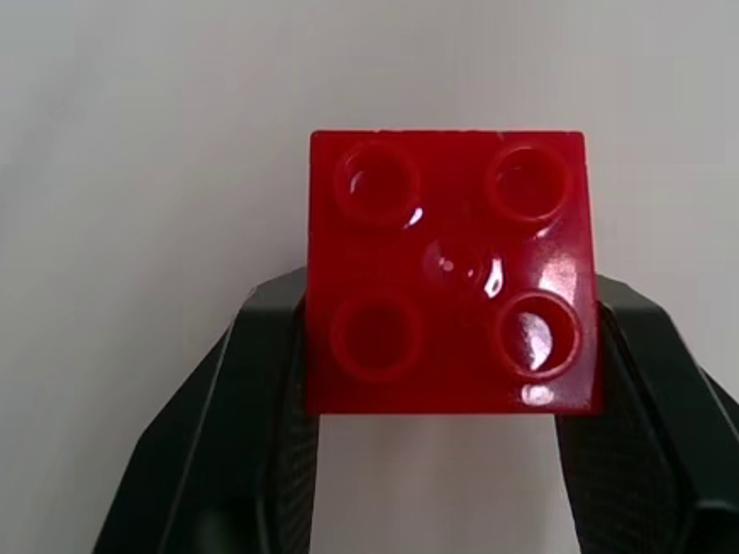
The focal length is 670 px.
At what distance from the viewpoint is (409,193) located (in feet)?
0.24

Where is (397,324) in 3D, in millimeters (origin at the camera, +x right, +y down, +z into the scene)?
(3, 5, 73)

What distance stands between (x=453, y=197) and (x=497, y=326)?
0.60 inches

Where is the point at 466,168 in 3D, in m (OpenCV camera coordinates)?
(0.011, -0.012, 0.076)

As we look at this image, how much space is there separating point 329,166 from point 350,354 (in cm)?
2.1

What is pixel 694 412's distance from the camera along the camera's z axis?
0.204 feet

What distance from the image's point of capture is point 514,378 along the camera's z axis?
72 millimetres

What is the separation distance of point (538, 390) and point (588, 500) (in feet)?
0.06

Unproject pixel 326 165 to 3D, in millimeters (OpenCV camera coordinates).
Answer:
(-5, -13, 76)

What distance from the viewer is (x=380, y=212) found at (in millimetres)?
76

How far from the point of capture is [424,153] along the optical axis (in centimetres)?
7.6

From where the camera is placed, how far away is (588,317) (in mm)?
74

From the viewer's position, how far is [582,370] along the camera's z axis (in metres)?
0.07

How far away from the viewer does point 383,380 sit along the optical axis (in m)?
0.07

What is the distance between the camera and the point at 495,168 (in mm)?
74
